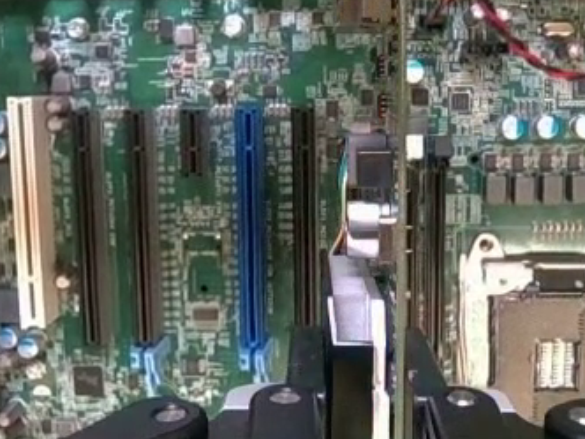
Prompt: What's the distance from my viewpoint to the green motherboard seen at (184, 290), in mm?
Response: About 270mm

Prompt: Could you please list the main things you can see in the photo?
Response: Circuit board, expansion slots, CPU socket, capacitors, red wire, gripper

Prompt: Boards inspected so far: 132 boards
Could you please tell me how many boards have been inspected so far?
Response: 132 boards

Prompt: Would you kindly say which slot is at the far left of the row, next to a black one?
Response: The white slot is at the far left, next to a black slot.

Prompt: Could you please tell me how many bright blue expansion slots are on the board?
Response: One

